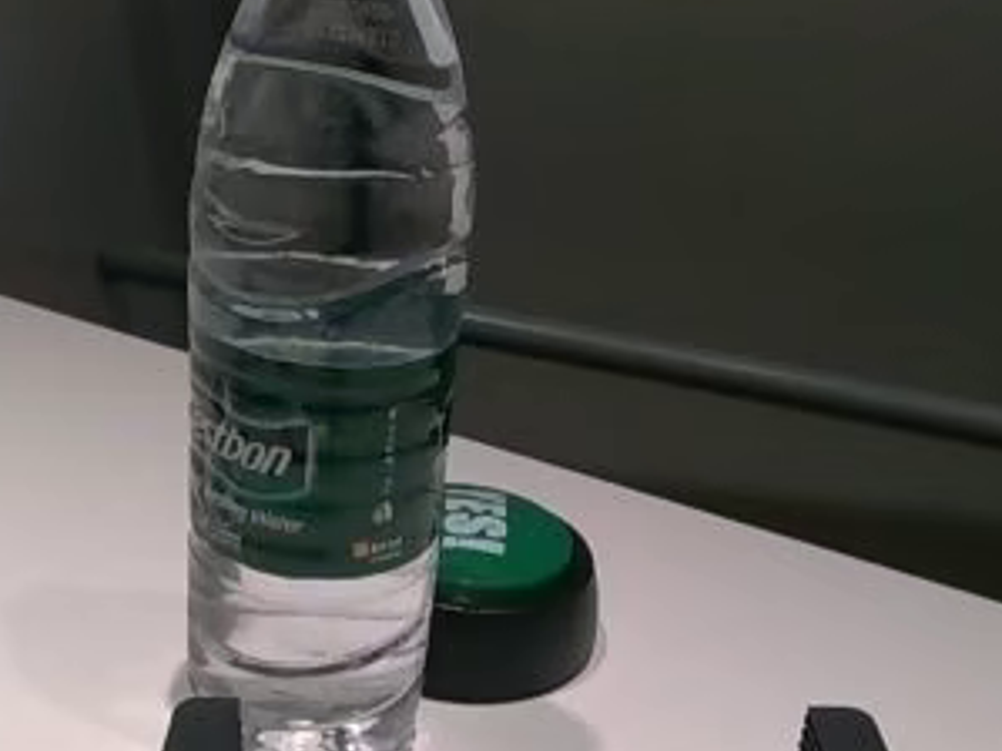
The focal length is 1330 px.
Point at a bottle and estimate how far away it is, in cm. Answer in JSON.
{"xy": [333, 159], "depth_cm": 26.2}
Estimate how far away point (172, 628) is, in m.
0.403
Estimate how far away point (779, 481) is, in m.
0.974
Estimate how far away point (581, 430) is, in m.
1.009
